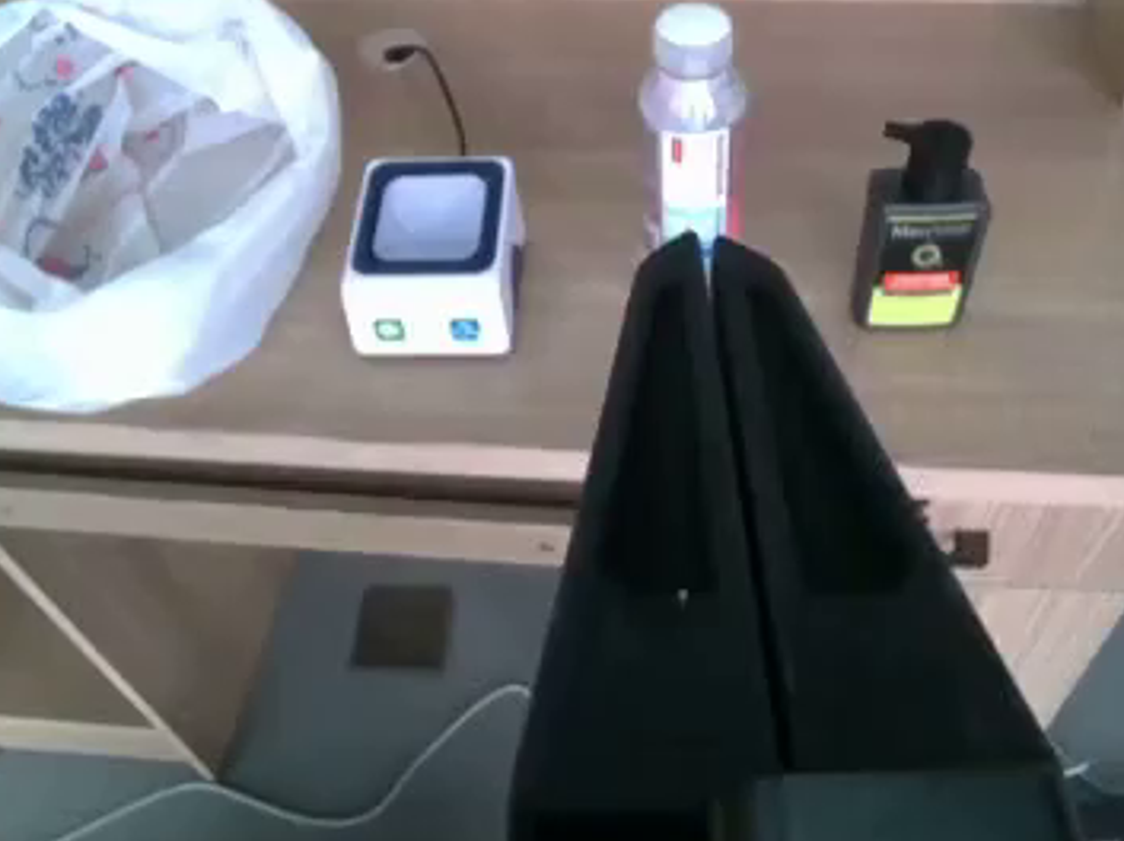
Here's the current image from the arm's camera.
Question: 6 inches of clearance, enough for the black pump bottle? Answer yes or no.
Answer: Yes

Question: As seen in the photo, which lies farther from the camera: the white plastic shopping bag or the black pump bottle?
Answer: The white plastic shopping bag

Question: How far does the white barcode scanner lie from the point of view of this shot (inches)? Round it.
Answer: 24 inches

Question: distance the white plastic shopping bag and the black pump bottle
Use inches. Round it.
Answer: 22 inches

